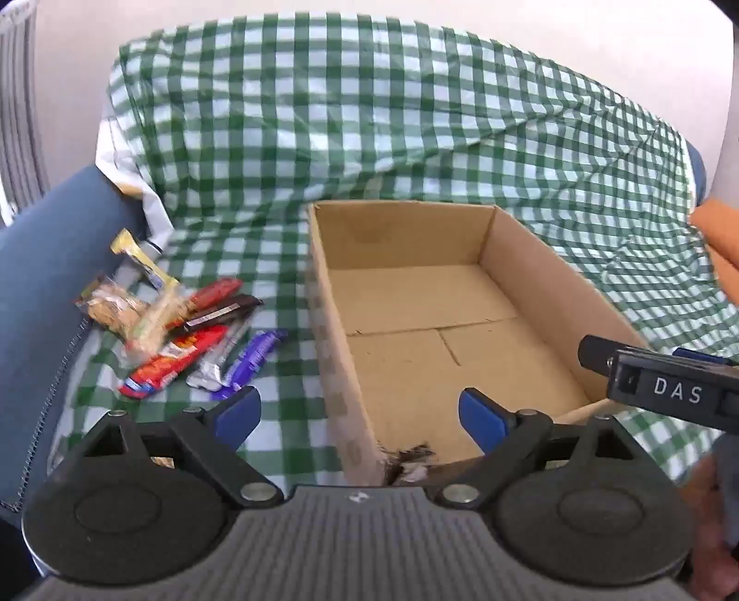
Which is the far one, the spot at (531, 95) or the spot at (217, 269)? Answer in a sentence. Of the spot at (531, 95) and the spot at (217, 269), the more remote from the camera is the spot at (531, 95).
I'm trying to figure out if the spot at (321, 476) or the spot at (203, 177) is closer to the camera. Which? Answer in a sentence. Of the spot at (321, 476) and the spot at (203, 177), the one in front from the camera's view is the spot at (321, 476).
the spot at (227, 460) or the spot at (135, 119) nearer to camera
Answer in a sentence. Comparing the spot at (227, 460) with the spot at (135, 119), the nearer to the camera is the spot at (227, 460).
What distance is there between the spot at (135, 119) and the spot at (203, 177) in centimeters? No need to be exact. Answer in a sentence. The segment joining the spot at (135, 119) and the spot at (203, 177) has a length of 18 centimeters.
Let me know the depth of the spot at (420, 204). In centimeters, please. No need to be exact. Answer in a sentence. In this image, the depth of the spot at (420, 204) is roughly 44 centimeters.
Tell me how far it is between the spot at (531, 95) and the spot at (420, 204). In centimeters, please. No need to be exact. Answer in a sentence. The distance separating the spot at (531, 95) and the spot at (420, 204) is roughly 50 centimeters.
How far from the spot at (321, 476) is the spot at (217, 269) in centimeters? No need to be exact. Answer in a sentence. Measured point to point, the spot at (217, 269) and the spot at (321, 476) are 36 centimeters apart.
